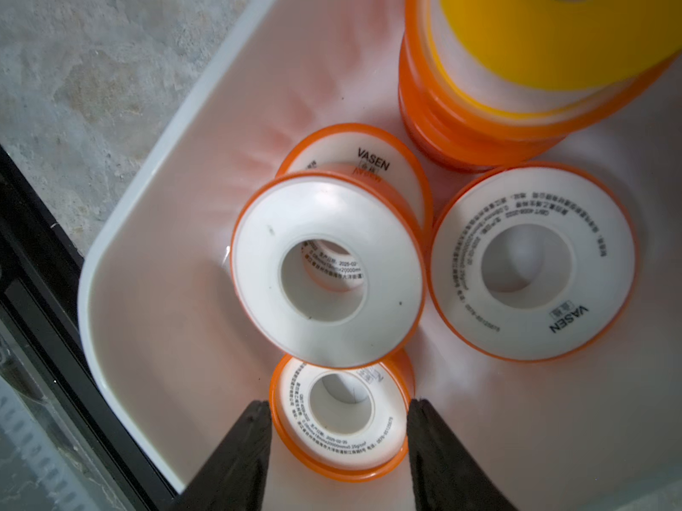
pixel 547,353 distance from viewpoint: 111 mm
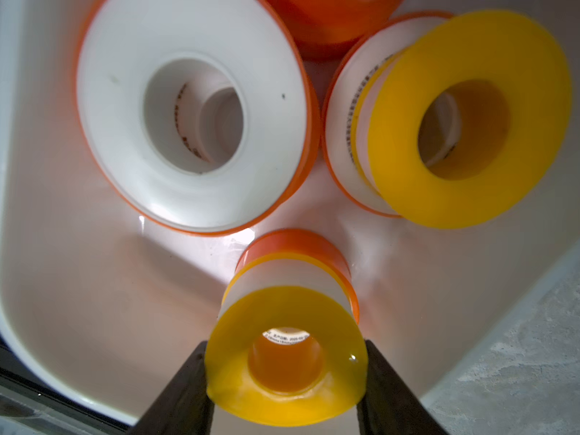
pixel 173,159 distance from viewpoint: 80 mm
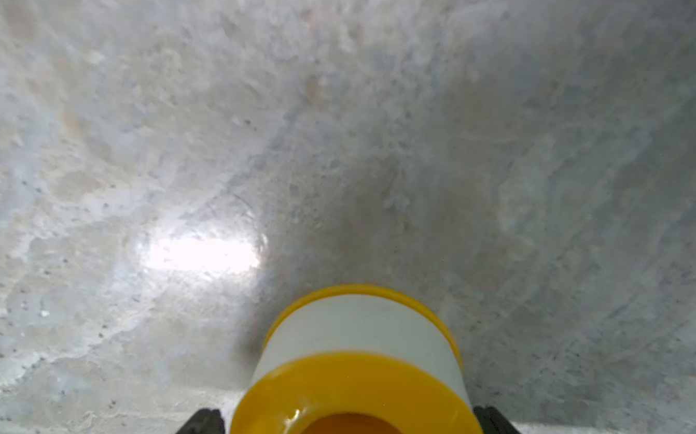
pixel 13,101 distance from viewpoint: 79 mm
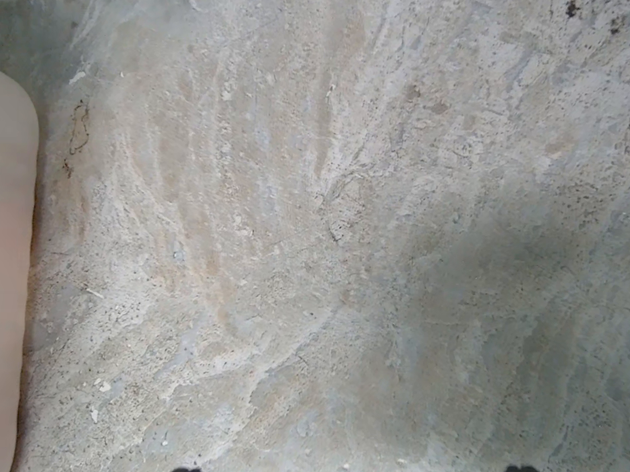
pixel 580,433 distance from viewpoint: 138 mm
